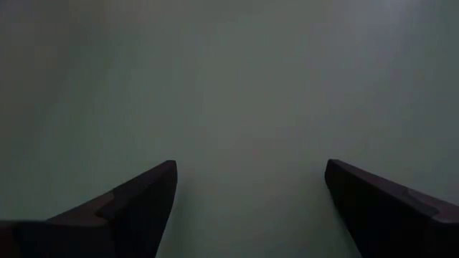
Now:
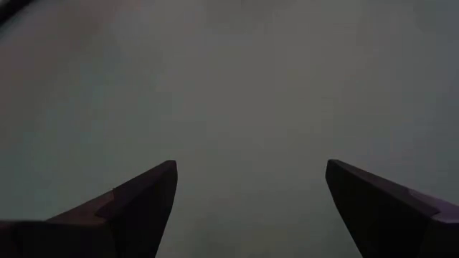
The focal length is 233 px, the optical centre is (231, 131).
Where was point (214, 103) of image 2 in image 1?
[314, 80]
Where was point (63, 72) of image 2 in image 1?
[68, 57]
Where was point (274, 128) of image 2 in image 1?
[419, 107]
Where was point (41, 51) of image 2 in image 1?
[24, 31]
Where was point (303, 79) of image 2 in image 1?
[423, 40]
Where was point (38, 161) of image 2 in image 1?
[72, 187]
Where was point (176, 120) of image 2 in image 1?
[270, 108]
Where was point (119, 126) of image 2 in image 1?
[184, 123]
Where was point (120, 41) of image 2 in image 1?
[139, 11]
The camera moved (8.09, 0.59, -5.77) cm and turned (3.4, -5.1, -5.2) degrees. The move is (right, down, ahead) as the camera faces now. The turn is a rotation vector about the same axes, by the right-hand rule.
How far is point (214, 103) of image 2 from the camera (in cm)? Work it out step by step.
Same point in image 1: (314, 80)
Lens distortion: small
Without the rotation = (314, 80) rotated by (-3.4, 5.1, 5.2) degrees = (341, 102)
Shift in x = 341 − 214 = 127 px
Pixels from centre = 341 − 231 = 110 px
Depth = (focal length × move right − pixels from centre × move ahead) / shift = (233 × 8.09 − 110 × (-5.77)) / 127 = (1884.97 − (-634.7)) / 127 = 2519.67 / 127 = 19.8 cm
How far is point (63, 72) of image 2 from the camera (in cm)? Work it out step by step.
Same point in image 1: (68, 57)
Lens distortion: small
Without the rotation = (68, 57) rotated by (-3.4, 5.1, 5.2) degrees = (106, 63)
Shift in x = 106 − 63 = 43 px
Pixels from centre = 106 − 231 = -125 px
Depth = (focal length × move right − pixels from centre × move ahead) / shift = (233 × 8.09 − (-125) × (-5.77)) / 43 = (1884.97 − 721.25) / 43 = 1163.72 / 43 = 27.1 cm
